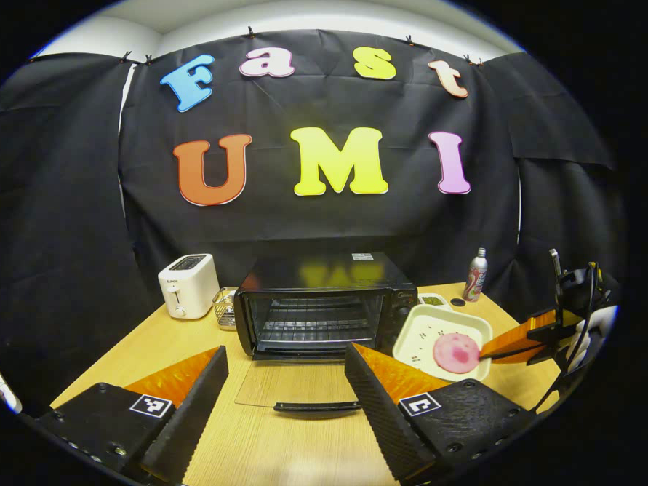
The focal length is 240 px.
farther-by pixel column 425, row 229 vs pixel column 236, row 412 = 0.59m
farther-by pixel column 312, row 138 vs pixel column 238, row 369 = 0.40m
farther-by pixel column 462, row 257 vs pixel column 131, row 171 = 0.24m
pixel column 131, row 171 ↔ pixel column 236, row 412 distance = 1.01m
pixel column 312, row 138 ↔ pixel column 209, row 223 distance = 0.53m
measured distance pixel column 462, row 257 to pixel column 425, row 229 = 0.26m
